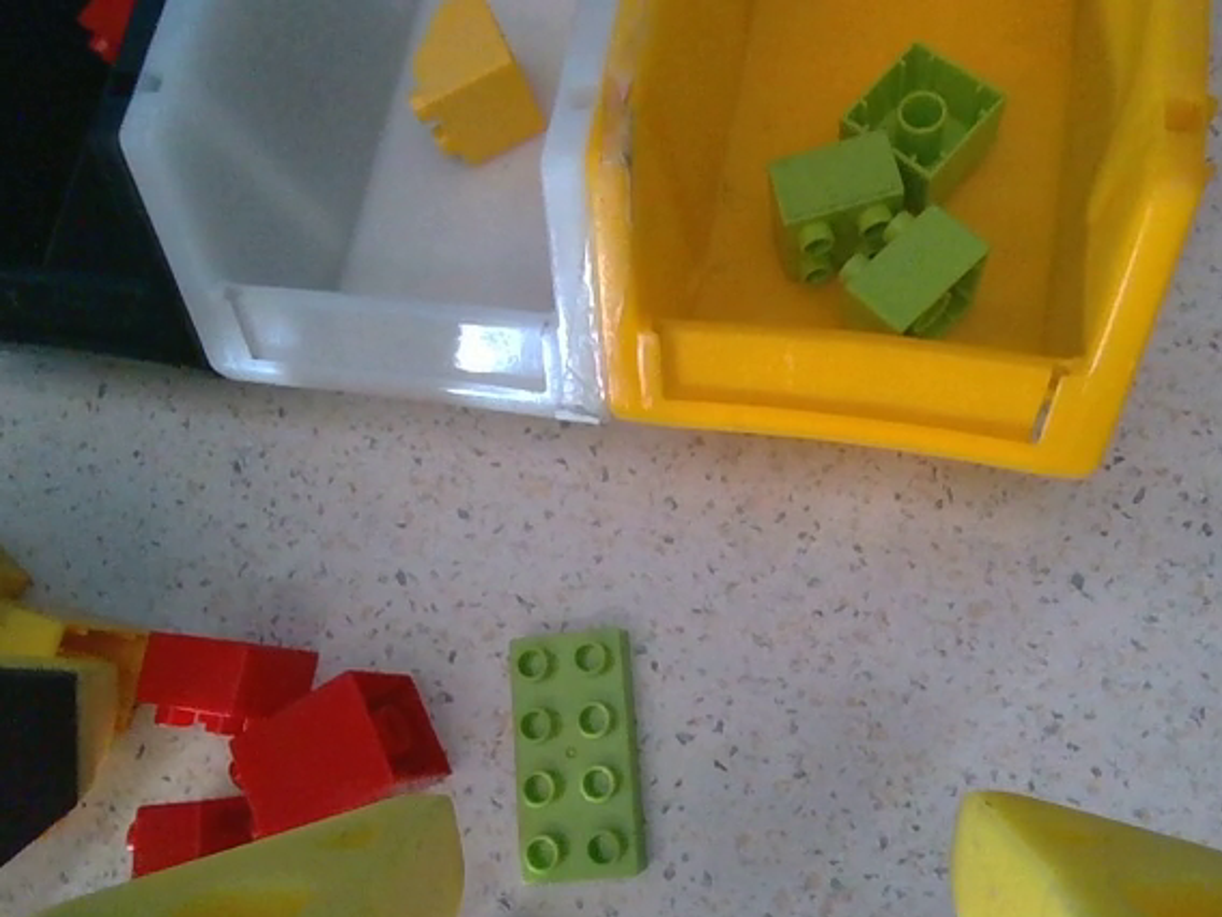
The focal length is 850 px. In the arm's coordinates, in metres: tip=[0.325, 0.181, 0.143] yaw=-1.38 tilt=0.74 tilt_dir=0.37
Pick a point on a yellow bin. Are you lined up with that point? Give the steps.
Yellow bin: at (861, 390)
Where the gripper would land, going straight down: (787, 790)
Offset right in the image ≈ 0.025 m
Offset up in the image ≈ 0.092 m
Image right, in the arm's axes = (cos(yaw), sin(yaw)) = (cos(-1.38), sin(-1.38)) = (0.190, -0.982)
Image up, in the arm's axes = (-sin(yaw), cos(yaw)) = (0.982, 0.190)
Move = offset right · image right + offset up · image up = 0.025 · (0.190, -0.982) + 0.092 · (0.982, 0.190) = (0.095, -0.007) m
Goal = tip + move = (0.325, 0.181) + (0.095, -0.007) = (0.420, 0.174) m
Distance to move = √(0.095² + (-0.007)²) = 0.095 m
Lined up (within 0.02 m)? 0.095 ≥ 0.02, so no
